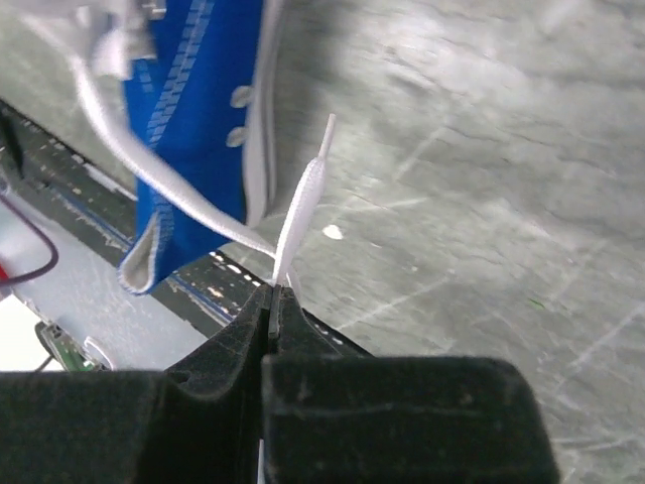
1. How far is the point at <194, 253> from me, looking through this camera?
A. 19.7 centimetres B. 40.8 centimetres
A
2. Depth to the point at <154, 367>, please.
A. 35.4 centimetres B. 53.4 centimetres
B
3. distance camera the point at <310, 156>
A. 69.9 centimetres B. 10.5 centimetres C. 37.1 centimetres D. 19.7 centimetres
D
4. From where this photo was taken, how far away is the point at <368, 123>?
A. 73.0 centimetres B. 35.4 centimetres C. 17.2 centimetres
C
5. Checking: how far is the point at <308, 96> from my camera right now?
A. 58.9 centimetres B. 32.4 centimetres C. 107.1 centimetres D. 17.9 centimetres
D
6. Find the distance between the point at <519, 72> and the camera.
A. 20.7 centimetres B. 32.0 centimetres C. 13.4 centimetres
C
